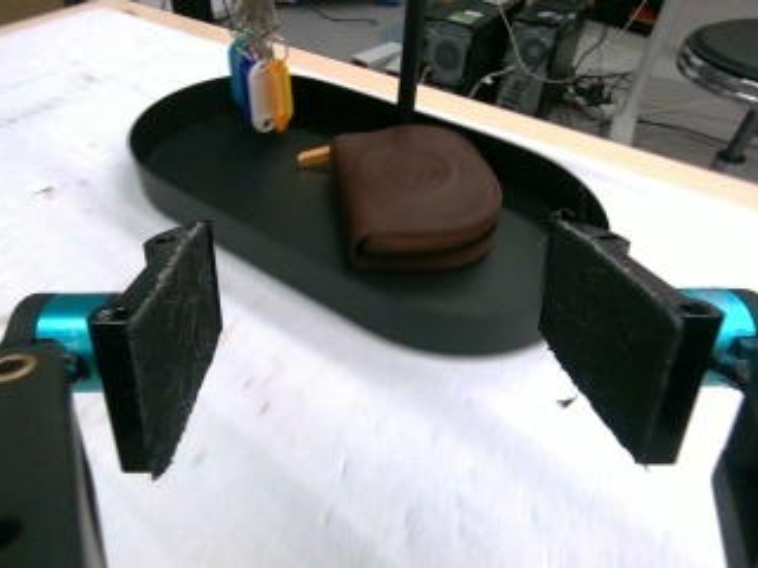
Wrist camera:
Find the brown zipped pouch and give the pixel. (415, 197)
